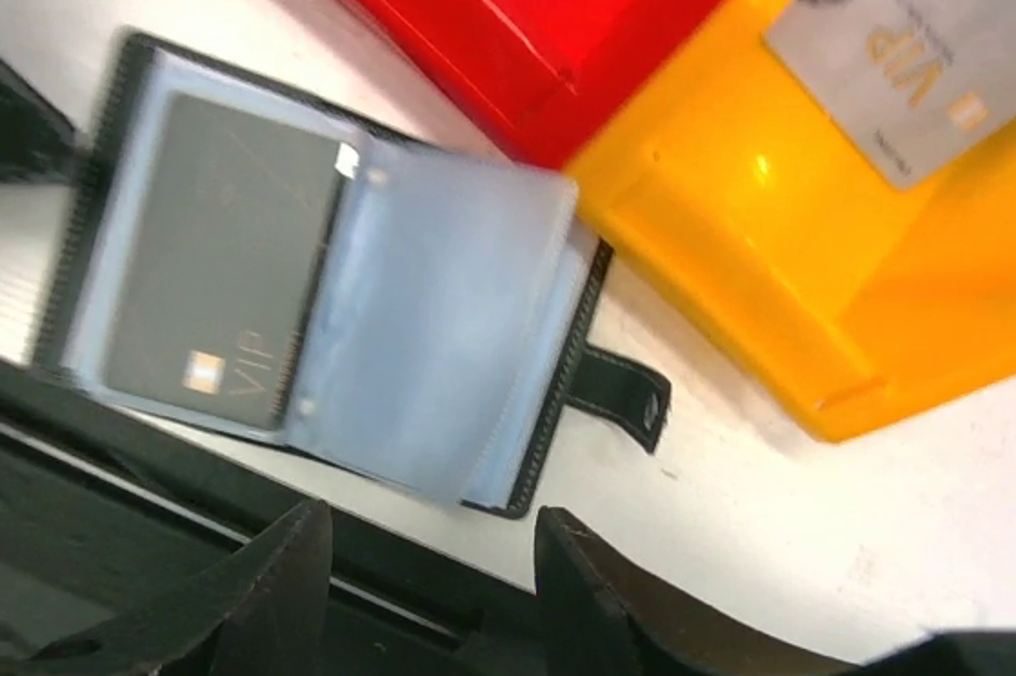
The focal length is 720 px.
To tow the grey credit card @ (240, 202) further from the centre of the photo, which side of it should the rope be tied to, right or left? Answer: left
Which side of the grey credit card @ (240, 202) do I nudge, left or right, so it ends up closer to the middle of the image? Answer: left
